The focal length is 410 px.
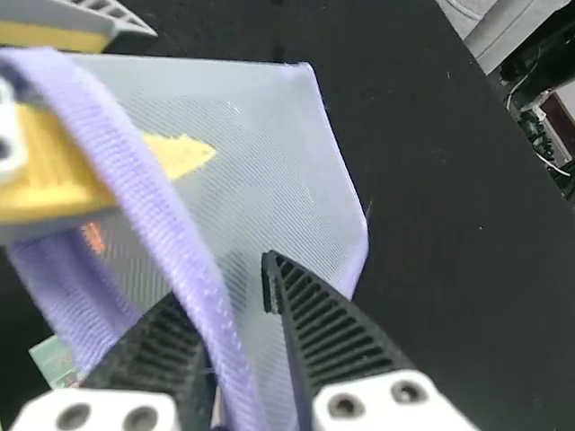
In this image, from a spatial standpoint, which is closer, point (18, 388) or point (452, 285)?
point (18, 388)

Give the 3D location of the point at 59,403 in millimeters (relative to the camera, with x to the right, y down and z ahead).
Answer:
(-40, 34, 73)

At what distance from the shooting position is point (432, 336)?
0.931 ft

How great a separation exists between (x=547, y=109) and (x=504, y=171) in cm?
143.2

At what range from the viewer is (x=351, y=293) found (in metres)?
0.243

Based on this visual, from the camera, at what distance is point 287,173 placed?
21.0 cm

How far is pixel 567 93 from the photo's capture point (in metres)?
1.412

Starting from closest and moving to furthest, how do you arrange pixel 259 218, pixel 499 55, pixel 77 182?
pixel 77 182 < pixel 259 218 < pixel 499 55

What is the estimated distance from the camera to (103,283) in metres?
0.111

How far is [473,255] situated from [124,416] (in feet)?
0.982

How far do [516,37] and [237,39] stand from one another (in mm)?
531

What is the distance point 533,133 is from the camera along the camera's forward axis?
1513 millimetres

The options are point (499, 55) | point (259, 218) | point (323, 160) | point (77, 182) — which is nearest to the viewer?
point (77, 182)

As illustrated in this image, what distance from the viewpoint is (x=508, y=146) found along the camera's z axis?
349 mm

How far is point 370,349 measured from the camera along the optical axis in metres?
0.089

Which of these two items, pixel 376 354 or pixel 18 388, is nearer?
pixel 376 354

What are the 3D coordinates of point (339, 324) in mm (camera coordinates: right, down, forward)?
(14, 27, 97)

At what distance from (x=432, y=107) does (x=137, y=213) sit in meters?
0.301

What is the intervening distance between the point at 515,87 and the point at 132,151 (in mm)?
1798

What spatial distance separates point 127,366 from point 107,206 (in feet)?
0.113

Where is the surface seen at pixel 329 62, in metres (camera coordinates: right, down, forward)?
(0.035, -0.112, 0.307)

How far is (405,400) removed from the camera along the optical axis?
0.077m

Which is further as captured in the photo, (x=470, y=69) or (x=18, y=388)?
(x=470, y=69)
